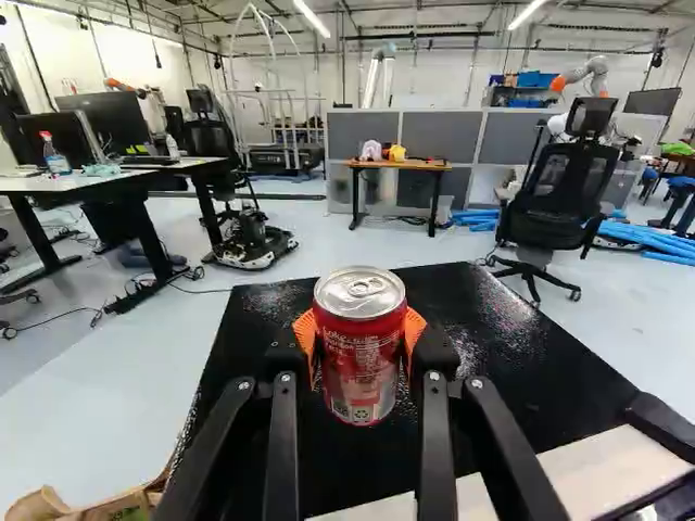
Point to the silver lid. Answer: column 359, row 290
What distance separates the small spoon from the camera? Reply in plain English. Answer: The camera can't see the small spoon from here.
